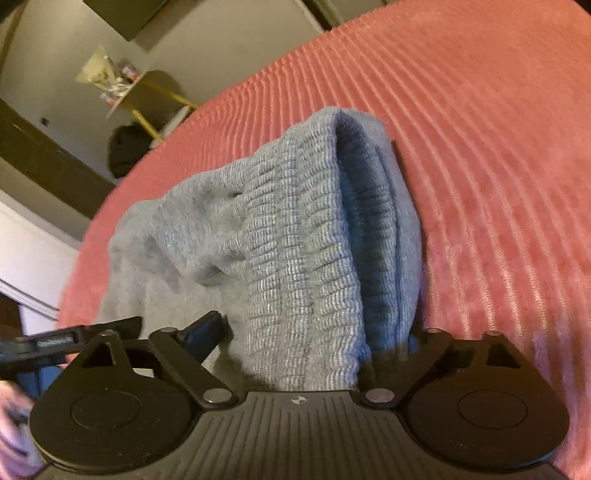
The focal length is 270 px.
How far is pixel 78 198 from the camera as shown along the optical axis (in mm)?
2118

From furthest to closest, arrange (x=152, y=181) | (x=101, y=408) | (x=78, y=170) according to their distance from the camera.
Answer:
(x=78, y=170) > (x=152, y=181) > (x=101, y=408)

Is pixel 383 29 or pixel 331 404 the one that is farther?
pixel 383 29

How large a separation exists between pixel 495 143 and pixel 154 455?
0.781 feet

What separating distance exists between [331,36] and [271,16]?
145.1 cm

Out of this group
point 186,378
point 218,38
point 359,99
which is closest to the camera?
point 186,378

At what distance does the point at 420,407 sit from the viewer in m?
0.052

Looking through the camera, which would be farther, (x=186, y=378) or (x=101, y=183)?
(x=101, y=183)

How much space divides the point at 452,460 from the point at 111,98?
2.042 metres

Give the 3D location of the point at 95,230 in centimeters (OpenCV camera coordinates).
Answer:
(-61.6, -6.5, 65.4)

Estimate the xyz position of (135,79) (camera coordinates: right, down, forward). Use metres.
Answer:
(-1.070, -1.106, 1.273)

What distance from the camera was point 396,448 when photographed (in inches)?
1.63

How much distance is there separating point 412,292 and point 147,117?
93.91 inches

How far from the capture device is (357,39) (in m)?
0.328

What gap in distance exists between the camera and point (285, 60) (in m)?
0.423

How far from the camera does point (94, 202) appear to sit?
7.413 feet

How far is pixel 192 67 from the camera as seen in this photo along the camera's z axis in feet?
5.048

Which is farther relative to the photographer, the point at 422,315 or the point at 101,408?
the point at 422,315

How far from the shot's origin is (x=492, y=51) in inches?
7.48

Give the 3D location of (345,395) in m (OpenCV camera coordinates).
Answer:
(0.010, 0.034, 0.059)

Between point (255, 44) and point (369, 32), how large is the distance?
1.600 m

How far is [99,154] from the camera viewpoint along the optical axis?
2041 mm

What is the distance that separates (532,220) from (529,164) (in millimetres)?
47
